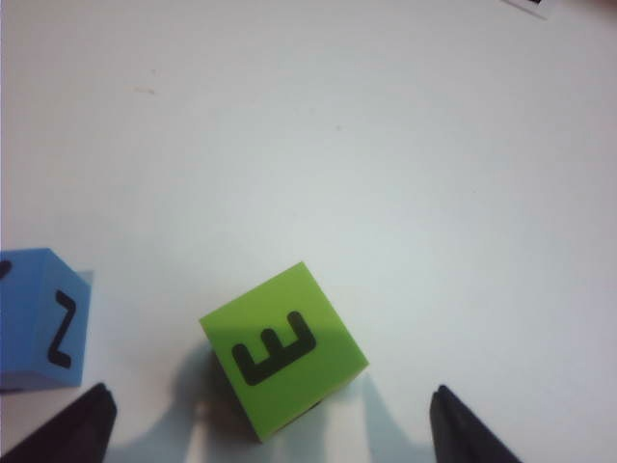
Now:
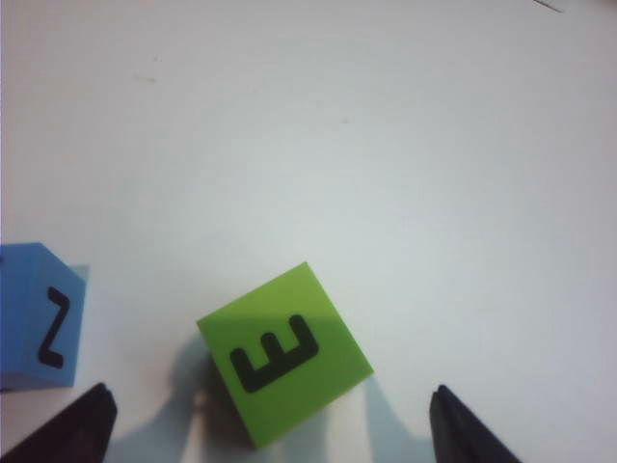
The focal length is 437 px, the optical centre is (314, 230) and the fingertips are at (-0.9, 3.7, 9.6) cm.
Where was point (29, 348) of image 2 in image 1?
[39, 349]
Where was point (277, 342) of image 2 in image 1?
[277, 337]
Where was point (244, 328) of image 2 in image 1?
[244, 325]
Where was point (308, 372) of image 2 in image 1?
[306, 365]
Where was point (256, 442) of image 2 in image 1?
[257, 430]
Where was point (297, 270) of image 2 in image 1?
[294, 270]
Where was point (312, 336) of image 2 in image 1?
[310, 331]
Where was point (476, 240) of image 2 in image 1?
[470, 241]
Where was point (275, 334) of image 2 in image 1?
[274, 330]
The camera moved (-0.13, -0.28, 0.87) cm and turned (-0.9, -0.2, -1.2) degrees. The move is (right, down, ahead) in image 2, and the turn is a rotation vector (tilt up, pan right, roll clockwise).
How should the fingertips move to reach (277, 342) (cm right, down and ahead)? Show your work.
Same point in image 1: (277, 337)
Lens distortion: small
Without the rotation = (277, 337) rotated by (0.9, 0.2, 1.2) degrees = (277, 329)
Disparity in y = 329 − 342 = -13 px
Pixels from centre = 329 − 230 = 99 px
Depth = (focal length × move down − pixels from centre × move ahead) / disparity = (437 × (-0.28) − 99 × 0.87) / (-13) = (-122.36 − 86.13) / (-13) = -208.49 / (-13) = 16.0 cm
Right of the camera = (x − centre x) × depth / focal length = (277 − 314) × 16.0 / 437 = -1.4 cm
Down from the camera = (y − centre y) × depth / focal length = (342 − 230) × 16.0 / 437 = 4.1 cm
Offset = (right, down, depth) − fingertips = (-1.4, 4.1, 16.0) − (-0.9, 3.7, 9.6) = (-0.5, 0.4, 6.4) cm
Between the fingers? no
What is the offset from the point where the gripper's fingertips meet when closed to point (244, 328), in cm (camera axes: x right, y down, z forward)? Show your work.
Same point in image 1: (244, 325)
Lens distortion: small
Without the rotation = (244, 325) rotated by (0.9, 0.2, 1.2) degrees = (244, 316)
Disparity in y = 316 − 328 = -12 px
Pixels from centre = 316 − 230 = 86 px
Depth = (focal length × move down − pixels from centre × move ahead) / disparity = (437 × (-0.28) − 86 × 0.87) / (-12) = (-122.36 − 74.82) / (-12) = -197.18 / (-12) = 16.4 cm
Right of the camera = (x − centre x) × depth / focal length = (244 − 314) × 16.4 / 437 = -2.6 cm
Down from the camera = (y − centre y) × depth / focal length = (328 − 230) × 16.4 / 437 = 3.7 cm
Offset = (right, down, depth) − fingertips = (-2.6, 3.7, 16.4) − (-0.9, 3.7, 9.6) = (-1.7, 0.0, 6.8) cm
Between the fingers? no
